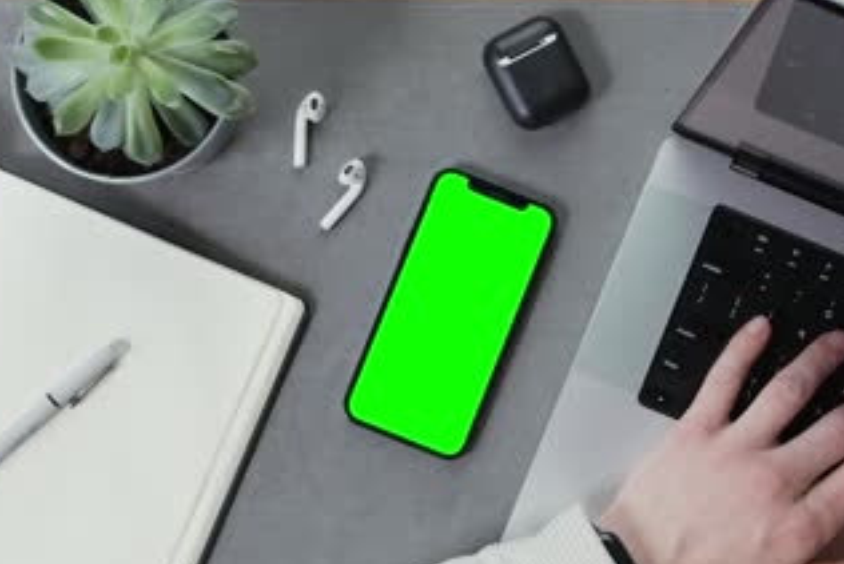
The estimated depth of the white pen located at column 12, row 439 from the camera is 39.6 in.
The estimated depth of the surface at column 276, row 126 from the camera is 41.1 in.
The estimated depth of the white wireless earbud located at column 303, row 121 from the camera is 40.8 in.
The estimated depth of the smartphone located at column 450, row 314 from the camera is 40.5 in.
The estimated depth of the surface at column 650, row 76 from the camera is 40.9 in.
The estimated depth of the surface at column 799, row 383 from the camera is 39.3 in.
